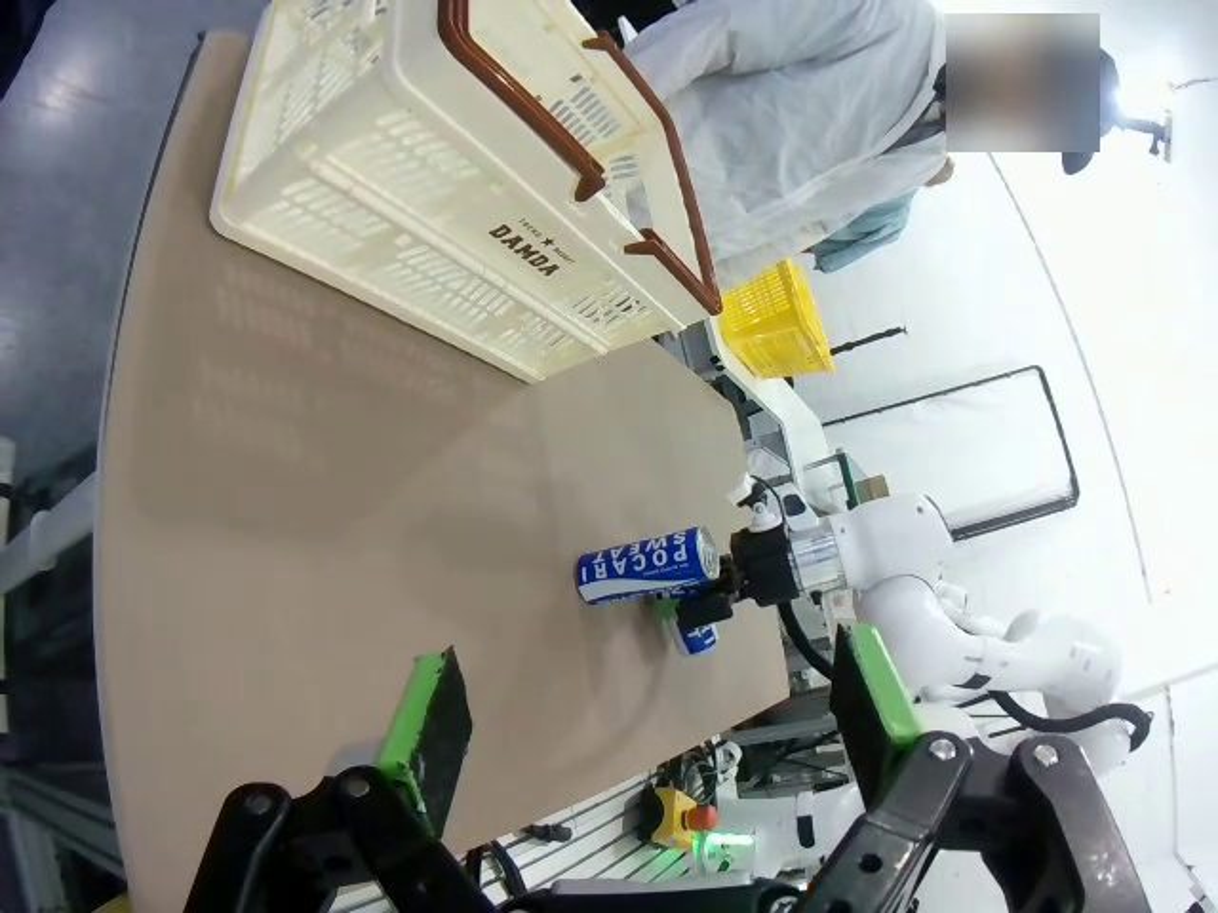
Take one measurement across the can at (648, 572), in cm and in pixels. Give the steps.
Physical span ≈ 5.2 cm
Edges: (641, 540), (653, 593)
Span in the image = sqrt((653 - 641)^2 + (593 - 540)^2) = 54 px
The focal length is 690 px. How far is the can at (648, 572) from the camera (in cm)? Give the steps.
Distance from the camera = focal length * physical span / span in the image = 690 * 5.2 / 54 = 66.4 cm
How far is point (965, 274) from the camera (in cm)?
344.1
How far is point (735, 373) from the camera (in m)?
1.555
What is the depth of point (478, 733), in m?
0.481
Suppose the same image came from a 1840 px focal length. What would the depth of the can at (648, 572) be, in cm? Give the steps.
Distance from the camera = focal length * physical span / span in the image = 1840 * 5.2 / 54 = 177.2 cm
